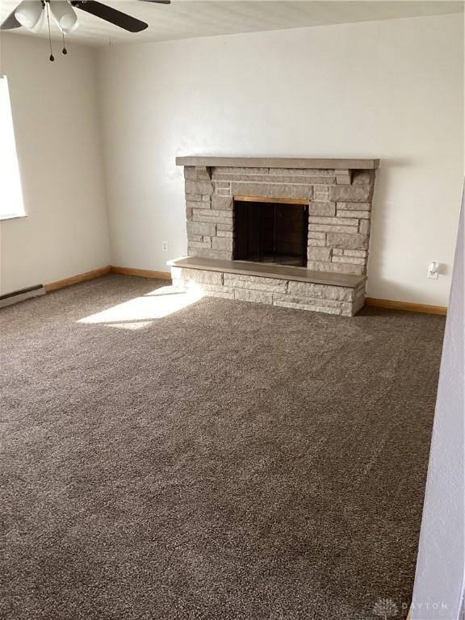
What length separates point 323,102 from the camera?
4.35 metres

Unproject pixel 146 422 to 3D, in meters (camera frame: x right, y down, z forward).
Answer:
(-0.46, 0.60, 2.75)

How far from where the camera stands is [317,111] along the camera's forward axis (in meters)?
4.39

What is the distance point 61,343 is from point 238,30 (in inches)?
116

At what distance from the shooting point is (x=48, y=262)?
203 inches

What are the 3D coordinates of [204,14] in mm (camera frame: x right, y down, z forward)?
(-201, -2139, 3729)

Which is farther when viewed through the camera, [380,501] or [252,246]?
[252,246]

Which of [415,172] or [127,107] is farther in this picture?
[127,107]

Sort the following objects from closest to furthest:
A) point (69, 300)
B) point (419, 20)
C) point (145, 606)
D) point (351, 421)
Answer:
point (145, 606) < point (351, 421) < point (419, 20) < point (69, 300)

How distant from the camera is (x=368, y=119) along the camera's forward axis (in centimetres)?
423

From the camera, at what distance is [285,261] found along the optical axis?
500 cm

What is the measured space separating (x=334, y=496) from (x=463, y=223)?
4.90 feet

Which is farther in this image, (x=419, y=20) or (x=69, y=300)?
(x=69, y=300)

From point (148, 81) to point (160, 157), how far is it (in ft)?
2.35

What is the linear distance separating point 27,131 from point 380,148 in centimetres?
315

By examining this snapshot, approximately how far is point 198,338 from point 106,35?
2799 millimetres

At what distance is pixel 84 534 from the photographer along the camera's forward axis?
1.98 metres

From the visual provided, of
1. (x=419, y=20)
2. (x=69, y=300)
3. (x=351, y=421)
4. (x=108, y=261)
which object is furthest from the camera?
(x=108, y=261)

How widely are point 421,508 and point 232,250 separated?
336 cm

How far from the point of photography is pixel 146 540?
1.95m

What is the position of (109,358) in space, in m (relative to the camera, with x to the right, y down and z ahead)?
(-0.85, 0.34, 3.55)

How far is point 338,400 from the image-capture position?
2.96 meters

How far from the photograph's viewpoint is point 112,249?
5.89m
